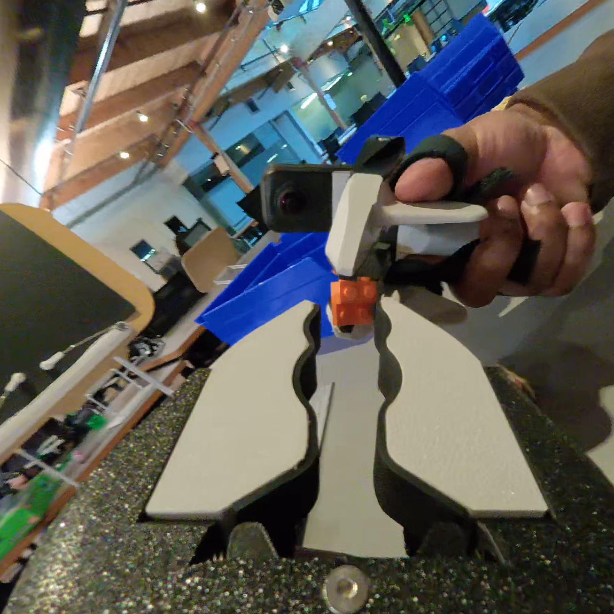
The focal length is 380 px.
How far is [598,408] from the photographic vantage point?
0.538ft

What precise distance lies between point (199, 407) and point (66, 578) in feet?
0.116

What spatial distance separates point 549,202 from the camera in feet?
0.587

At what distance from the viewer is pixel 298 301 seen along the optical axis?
426mm

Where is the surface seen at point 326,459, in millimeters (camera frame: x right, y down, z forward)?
(17, 119, 283)

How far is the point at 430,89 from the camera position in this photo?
585 millimetres

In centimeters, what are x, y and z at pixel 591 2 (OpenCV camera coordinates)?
(96.7, -101.8, 124.3)

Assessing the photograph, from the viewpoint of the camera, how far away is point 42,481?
58.60 inches

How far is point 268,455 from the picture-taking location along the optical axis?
0.237ft

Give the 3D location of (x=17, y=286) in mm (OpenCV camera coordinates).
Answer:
(-346, -20, 510)

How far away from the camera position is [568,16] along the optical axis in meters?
1.279

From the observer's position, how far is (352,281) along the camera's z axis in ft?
0.441

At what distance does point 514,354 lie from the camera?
227 millimetres
